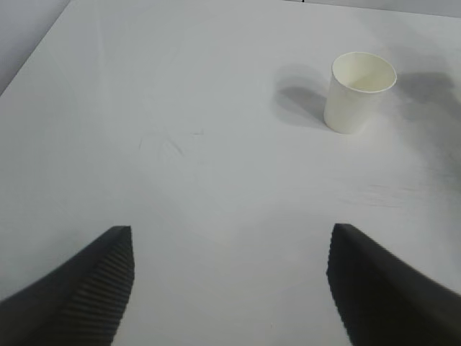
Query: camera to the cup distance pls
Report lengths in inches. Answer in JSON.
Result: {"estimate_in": 18.3}
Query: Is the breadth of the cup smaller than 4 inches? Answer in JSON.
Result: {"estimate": true}
